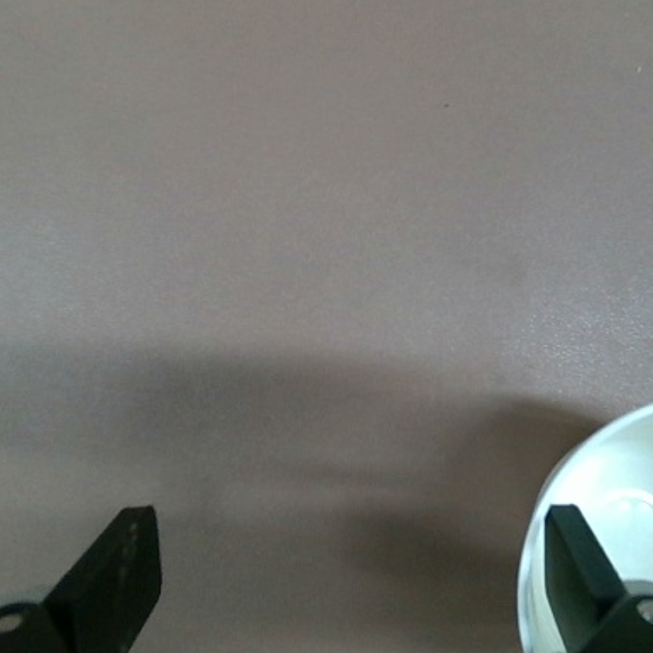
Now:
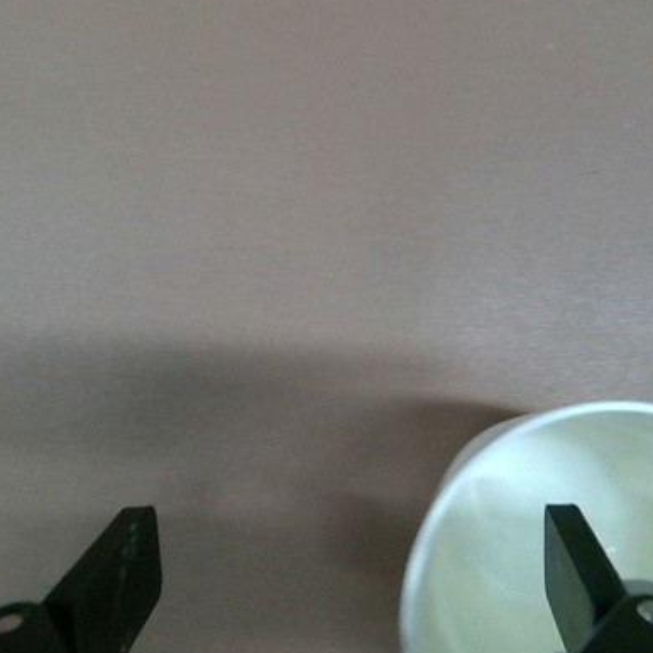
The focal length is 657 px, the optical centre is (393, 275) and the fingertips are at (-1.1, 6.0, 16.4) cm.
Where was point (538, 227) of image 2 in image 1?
[630, 247]
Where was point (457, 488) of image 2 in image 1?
[544, 502]
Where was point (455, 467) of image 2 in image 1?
[546, 484]
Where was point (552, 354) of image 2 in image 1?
[643, 371]
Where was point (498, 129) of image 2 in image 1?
[589, 150]
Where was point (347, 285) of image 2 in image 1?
[440, 301]
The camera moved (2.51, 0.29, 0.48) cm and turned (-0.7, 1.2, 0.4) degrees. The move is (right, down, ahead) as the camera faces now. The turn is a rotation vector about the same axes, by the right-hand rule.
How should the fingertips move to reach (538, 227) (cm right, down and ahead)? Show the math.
Same point in image 1: (630, 247)
Lens distortion: small
Without the rotation = (630, 247) rotated by (0.7, -1.2, -0.4) degrees = (614, 238)
Parallax in x = 614 - 538 = 76 px
Pixels from centre = 614 - 393 = 221 px
Depth = (focal length * move right - pixels from centre * move ahead) / parallax = (657 * 2.51 - 221 * 0.48) / 76 = (1649.07 - 106.08) / 76 = 1542.99 / 76 = 20.3 cm
Right of the camera = (x - centre x) * depth / focal length = (538 - 393) * 20.3 / 657 = 4.5 cm
Down from the camera = (y - centre y) * depth / focal length = (227 - 275) * 20.3 / 657 = -1.5 cm
Offset = (right, down, depth) - fingertips = (4.5, -1.5, 20.3) - (-1.1, 6.0, 16.4) = (5.6, -7.5, 3.9) cm
Is that point where the fingertips would close? no
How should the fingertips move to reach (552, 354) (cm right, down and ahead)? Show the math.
Same point in image 1: (643, 371)
Lens distortion: small
Without the rotation = (643, 371) rotated by (0.7, -1.2, -0.4) degrees = (628, 360)
Parallax in x = 628 - 552 = 76 px
Pixels from centre = 628 - 393 = 235 px
Depth = (focal length * move right - pixels from centre * move ahead) / parallax = (657 * 2.51 - 235 * 0.48) / 76 = (1649.07 - 112.8) / 76 = 1536.27 / 76 = 20.2 cm
Right of the camera = (x - centre x) * depth / focal length = (552 - 393) * 20.2 / 657 = 4.9 cm
Down from the camera = (y - centre y) * depth / focal length = (354 - 275) * 20.2 / 657 = 2.4 cm
Offset = (right, down, depth) - fingertips = (4.9, 2.4, 20.2) - (-1.1, 6.0, 16.4) = (6.0, -3.6, 3.8) cm
Is that point where the fingertips would close? no
